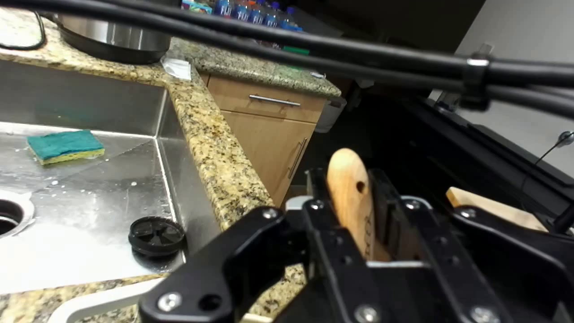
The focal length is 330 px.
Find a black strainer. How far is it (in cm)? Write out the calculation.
Position in the image: (157, 235)
Edge pixels: (128, 237), (184, 237)
Size in pixels = 184 - 128 = 56 px
Actual size ≈ 8.5 cm
Distance = focal length · actual size / size in pixels = 330 · 8.5 / 56 = 50.1 cm
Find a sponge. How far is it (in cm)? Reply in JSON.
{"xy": [65, 146], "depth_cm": 64.0}
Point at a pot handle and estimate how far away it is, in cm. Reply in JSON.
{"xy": [106, 301], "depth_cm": 18.4}
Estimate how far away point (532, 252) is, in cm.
9.8
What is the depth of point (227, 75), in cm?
101.3
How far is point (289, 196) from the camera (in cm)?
207.9
